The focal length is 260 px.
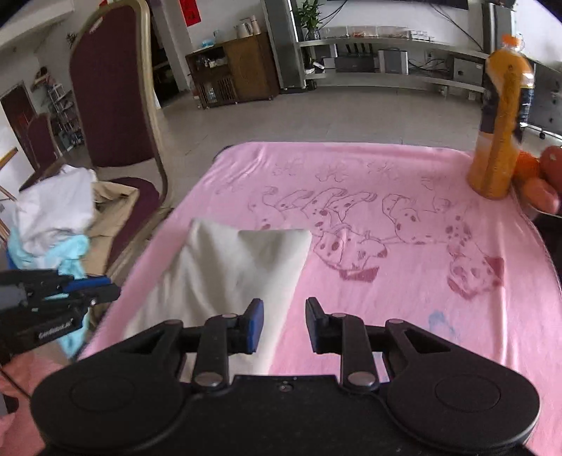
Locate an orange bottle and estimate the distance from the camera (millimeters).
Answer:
(498, 133), 275 millimeters

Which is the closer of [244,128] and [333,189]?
[333,189]

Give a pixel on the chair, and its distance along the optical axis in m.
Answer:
(116,105), 0.463 m

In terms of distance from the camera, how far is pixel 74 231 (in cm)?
33.4

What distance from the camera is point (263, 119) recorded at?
176.3 centimetres

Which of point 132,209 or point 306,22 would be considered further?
point 306,22

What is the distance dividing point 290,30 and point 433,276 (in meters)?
2.23

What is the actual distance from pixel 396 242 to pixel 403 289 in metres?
0.08

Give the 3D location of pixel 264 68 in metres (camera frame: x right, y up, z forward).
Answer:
(-0.183, 1.470, 1.857)

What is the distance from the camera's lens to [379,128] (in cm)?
138.5

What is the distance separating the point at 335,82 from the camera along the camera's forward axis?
197.6cm

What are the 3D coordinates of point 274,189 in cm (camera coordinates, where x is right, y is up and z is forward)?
(-2.2, 9.9, 48.0)

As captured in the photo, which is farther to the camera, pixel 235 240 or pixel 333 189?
pixel 333 189

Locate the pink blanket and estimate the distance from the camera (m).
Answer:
(404, 287), 0.298 m

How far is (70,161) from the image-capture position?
8.473ft

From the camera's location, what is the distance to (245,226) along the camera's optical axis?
0.42m

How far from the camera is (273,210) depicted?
17.26 inches

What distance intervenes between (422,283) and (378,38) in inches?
81.04

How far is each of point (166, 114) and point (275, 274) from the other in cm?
316.6

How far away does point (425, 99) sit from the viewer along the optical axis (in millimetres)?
1657
